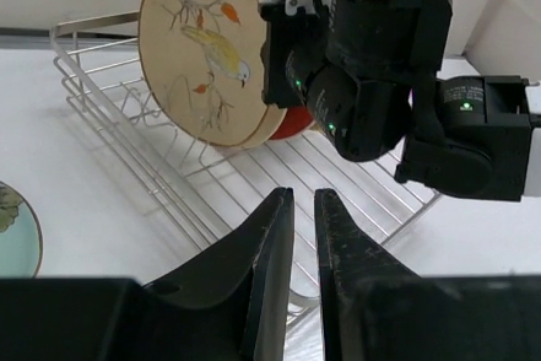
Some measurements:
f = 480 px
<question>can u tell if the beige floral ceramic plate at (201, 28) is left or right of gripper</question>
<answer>Left.</answer>
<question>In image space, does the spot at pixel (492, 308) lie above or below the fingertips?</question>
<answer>Below.</answer>
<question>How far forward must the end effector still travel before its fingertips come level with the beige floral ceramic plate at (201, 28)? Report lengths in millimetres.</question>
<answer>~332 millimeters.</answer>
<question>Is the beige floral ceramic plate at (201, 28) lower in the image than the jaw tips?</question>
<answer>No.</answer>
